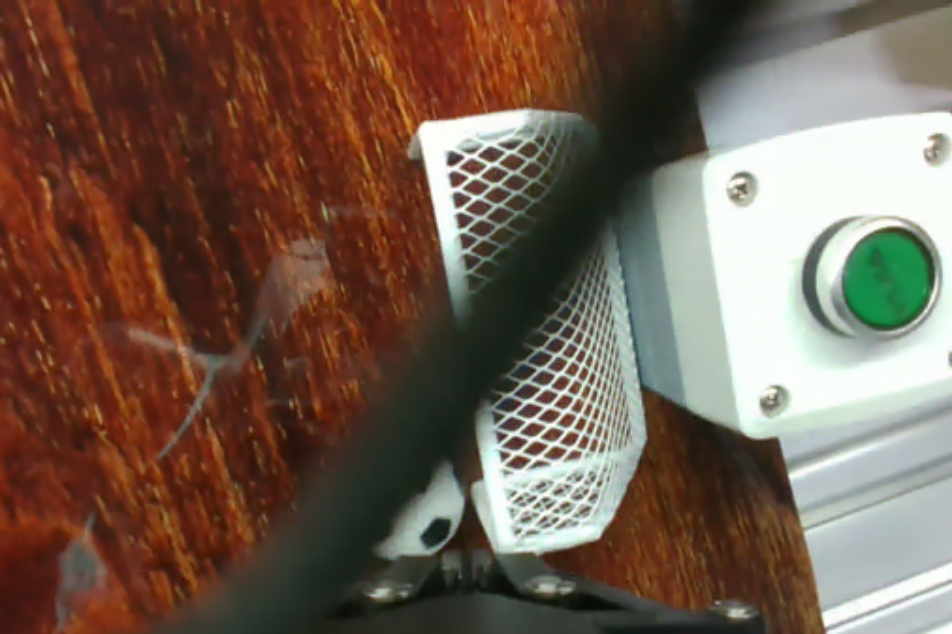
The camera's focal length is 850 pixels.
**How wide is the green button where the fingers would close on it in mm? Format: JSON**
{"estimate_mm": 23}

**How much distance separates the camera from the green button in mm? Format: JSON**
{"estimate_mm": 198}

